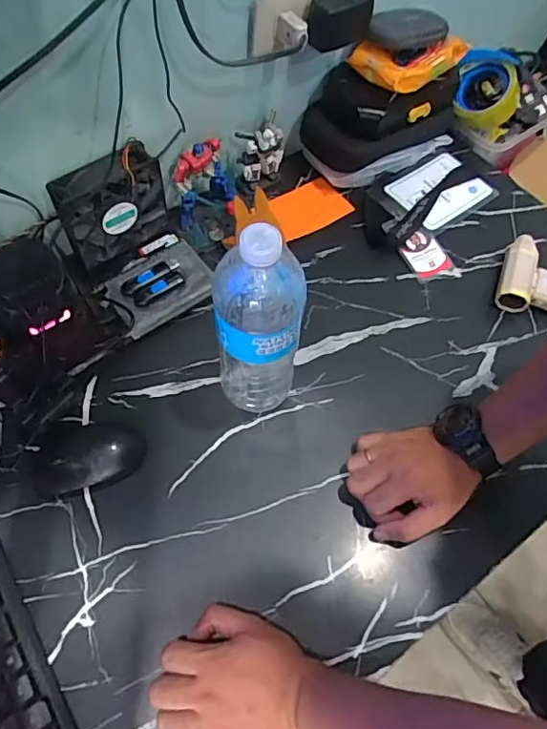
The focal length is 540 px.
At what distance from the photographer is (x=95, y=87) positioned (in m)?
0.522

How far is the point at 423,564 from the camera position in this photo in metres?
0.542

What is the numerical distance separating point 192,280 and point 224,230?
112 millimetres

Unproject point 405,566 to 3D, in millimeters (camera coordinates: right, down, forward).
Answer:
(125, 191, 541)

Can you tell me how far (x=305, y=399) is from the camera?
0.615 m

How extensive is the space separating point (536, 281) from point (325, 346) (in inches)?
10.76

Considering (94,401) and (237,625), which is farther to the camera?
(94,401)

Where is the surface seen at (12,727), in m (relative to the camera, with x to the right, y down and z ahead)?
(-0.207, 0.286, 0.451)

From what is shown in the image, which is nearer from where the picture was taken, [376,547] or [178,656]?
[178,656]

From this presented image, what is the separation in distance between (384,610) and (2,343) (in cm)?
48.2

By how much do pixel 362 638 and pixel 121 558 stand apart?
0.233 metres

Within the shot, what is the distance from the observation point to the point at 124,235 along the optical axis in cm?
65.5

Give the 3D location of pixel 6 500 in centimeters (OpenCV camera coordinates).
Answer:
(-26.7, 13.5, 54.9)

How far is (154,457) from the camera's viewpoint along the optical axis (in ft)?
1.887

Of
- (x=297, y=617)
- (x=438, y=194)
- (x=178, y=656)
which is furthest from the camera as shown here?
(x=438, y=194)

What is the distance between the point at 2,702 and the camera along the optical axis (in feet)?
1.505

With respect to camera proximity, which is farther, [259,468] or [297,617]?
[259,468]

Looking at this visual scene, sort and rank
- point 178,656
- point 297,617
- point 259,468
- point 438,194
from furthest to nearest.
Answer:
point 438,194, point 259,468, point 297,617, point 178,656

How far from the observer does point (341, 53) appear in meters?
0.674

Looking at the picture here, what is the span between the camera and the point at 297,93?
28.02 inches

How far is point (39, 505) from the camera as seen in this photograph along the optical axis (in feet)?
1.806

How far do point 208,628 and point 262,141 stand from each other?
1.807ft

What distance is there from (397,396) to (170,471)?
263 millimetres
